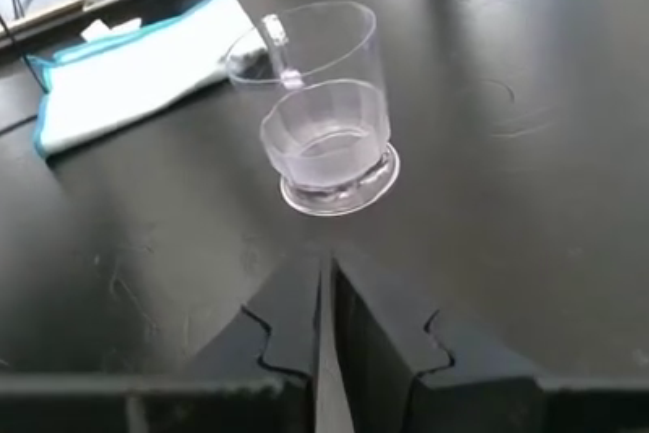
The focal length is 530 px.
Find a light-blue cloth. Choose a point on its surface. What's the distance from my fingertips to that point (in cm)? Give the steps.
Where the fingertips would meet: pixel (325, 271), depth ≈ 11.0 cm
Light-blue cloth: pixel (122, 75), depth ≈ 46.5 cm
Ahead = object depth − fingertip depth = 46.5 − 11.0 = 35.5 cm
Right of the fingertips ≈ -14.6 cm
Down from the fingertips ≈ -11.2 cm
Straight-line distance = √(ahead² + right² + down²) = √(35.5² + (-14.6)² + (-11.2)²) = 40.0 cm
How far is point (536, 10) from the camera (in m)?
0.359
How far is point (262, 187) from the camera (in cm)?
30.5
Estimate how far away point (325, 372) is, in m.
0.196
